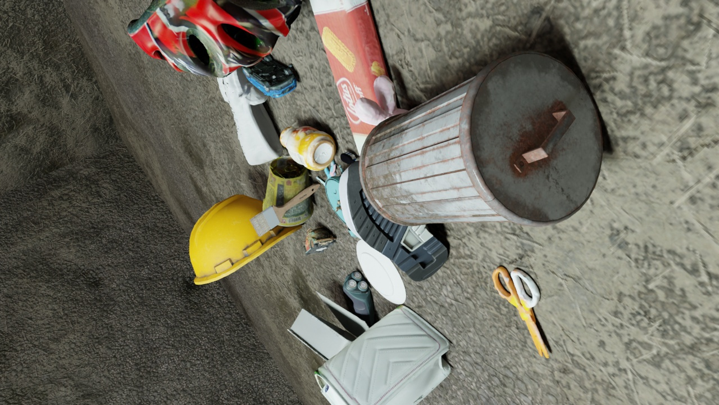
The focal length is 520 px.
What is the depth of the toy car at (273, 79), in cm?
82.4
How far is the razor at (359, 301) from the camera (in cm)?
102.6
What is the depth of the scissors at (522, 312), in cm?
60.7
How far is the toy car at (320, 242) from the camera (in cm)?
104.5
